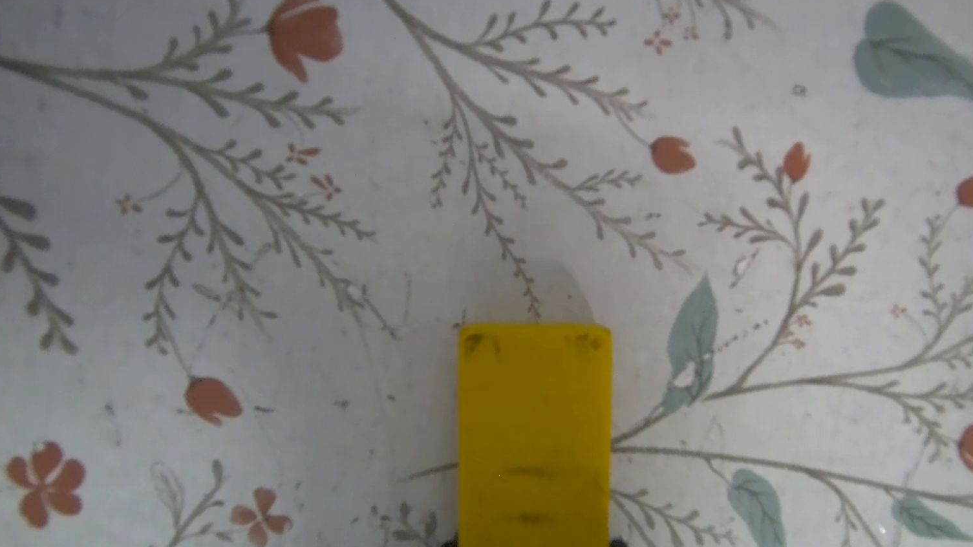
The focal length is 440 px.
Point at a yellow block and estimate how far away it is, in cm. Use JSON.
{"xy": [536, 374], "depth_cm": 8.0}
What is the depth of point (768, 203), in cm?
9.4
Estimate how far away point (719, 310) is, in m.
0.095
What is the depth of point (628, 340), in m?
0.095
